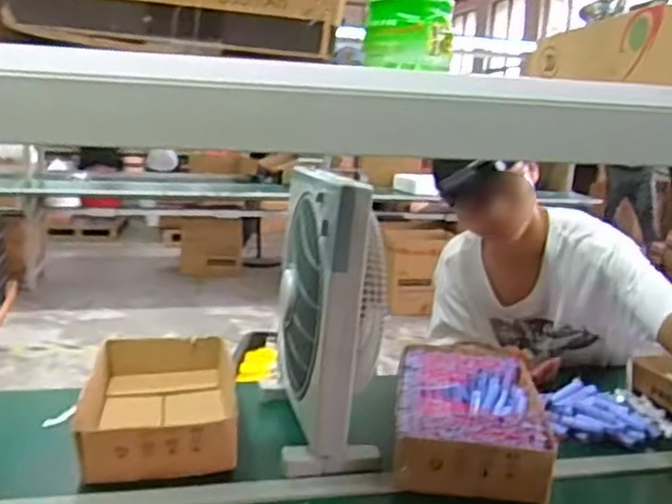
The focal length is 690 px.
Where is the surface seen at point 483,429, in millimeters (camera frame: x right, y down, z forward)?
(209, 251, 983)

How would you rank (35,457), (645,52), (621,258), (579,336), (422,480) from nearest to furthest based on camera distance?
1. (645,52)
2. (422,480)
3. (35,457)
4. (621,258)
5. (579,336)

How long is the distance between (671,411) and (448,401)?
0.415 meters

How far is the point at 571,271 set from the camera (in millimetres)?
1268

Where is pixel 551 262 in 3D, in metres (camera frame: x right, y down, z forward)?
(0.403, 0.019, 1.301)

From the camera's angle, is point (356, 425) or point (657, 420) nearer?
point (356, 425)

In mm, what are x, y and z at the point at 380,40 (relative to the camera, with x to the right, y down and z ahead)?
(31, -149, 488)

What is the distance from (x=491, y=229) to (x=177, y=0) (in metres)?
0.910

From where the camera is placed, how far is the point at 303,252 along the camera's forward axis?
1034 millimetres

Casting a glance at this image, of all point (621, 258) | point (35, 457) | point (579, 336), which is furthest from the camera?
point (579, 336)

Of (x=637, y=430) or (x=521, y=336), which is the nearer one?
(x=637, y=430)

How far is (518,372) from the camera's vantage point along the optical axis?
1.242 m

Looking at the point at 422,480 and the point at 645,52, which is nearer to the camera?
the point at 645,52

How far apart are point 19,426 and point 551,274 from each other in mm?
964

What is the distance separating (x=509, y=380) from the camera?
1.226m

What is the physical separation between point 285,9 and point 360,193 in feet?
1.528

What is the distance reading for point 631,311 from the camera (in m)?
1.142

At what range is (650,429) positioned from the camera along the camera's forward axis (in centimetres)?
114.9

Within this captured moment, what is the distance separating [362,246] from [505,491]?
381mm

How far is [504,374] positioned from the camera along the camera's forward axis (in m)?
1.233

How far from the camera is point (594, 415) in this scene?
1.110 metres

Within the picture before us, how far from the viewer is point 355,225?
90.7 centimetres

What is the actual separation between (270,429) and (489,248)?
0.554 m
